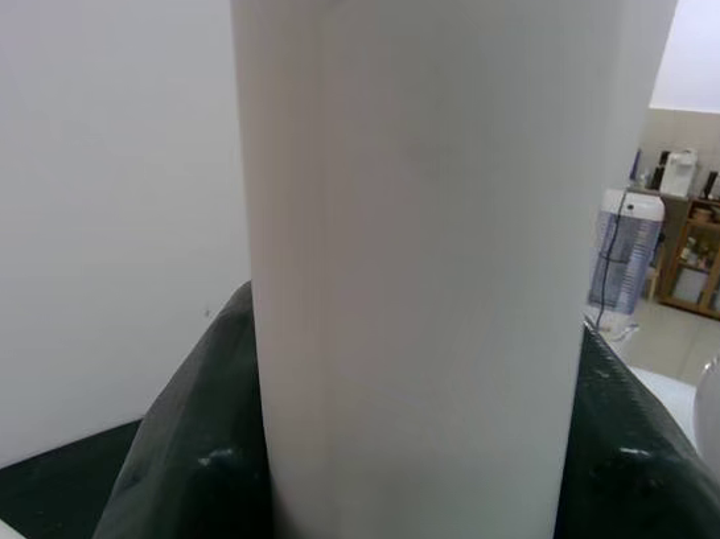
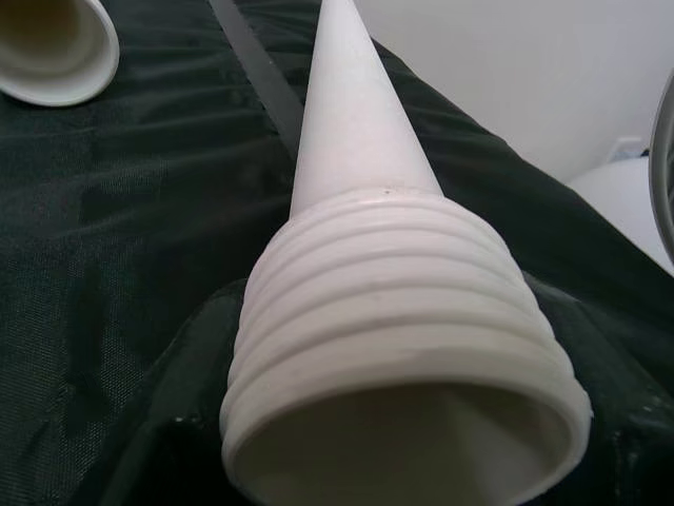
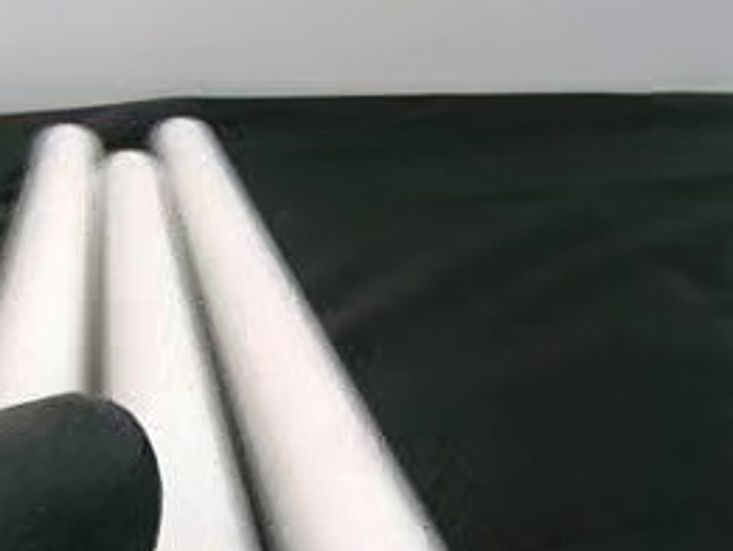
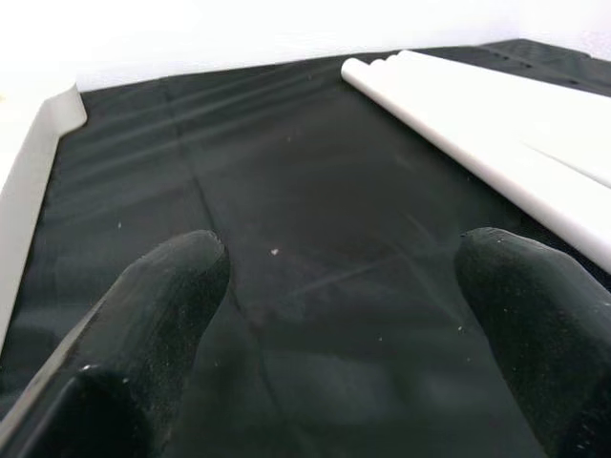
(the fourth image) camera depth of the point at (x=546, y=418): 6.7 cm
